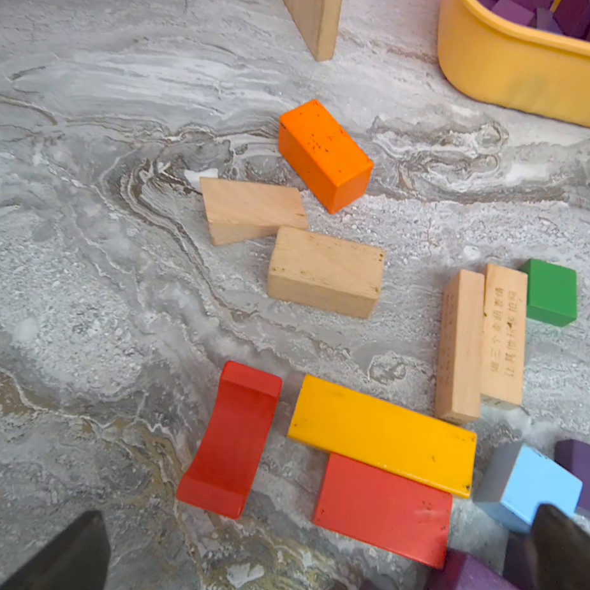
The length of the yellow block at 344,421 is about 3.5 inches.
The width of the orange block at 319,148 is 1.5 inches.
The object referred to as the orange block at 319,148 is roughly 2.6 inches long.
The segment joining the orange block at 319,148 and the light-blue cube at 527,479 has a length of 7.7 inches.
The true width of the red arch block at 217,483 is 1.1 inches.
